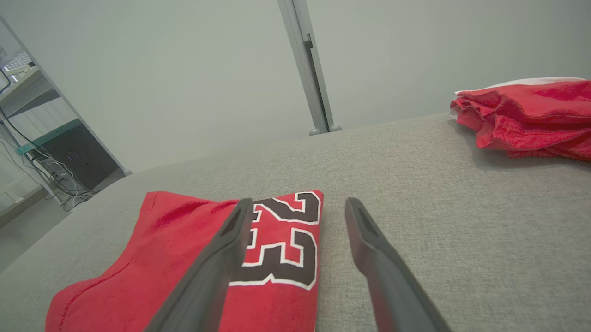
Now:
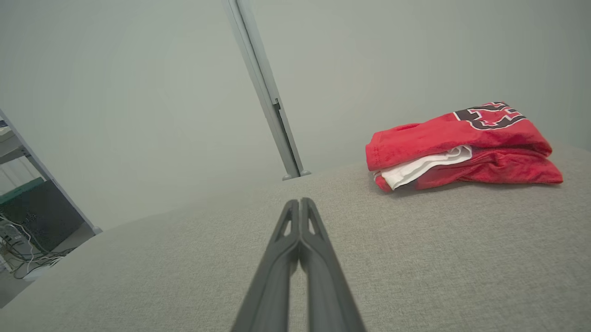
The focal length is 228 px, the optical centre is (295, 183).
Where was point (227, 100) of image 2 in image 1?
[251, 35]
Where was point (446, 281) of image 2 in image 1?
[521, 308]
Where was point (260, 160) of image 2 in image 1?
[285, 111]
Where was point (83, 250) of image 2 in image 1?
[105, 194]
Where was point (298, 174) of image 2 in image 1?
[327, 129]
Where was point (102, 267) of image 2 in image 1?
[115, 215]
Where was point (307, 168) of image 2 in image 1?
[337, 123]
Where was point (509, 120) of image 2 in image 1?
out of view
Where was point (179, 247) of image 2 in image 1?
hidden
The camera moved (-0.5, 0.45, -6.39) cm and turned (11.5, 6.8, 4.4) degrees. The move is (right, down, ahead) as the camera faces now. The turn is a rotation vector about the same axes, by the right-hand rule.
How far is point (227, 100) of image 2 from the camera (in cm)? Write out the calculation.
Same point in image 1: (251, 35)
Lens distortion: small
Without the rotation = (251, 35) rotated by (-11.5, -6.8, -4.4) degrees = (219, 94)
Shift in x = 219 - 227 = -8 px, too small to triangulate
Estimated depth ≈ 73.9 cm
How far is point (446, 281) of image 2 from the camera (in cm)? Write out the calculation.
Same point in image 1: (521, 308)
Lens distortion: too large to triangulate
Estimated depth ≈ 18.5 cm
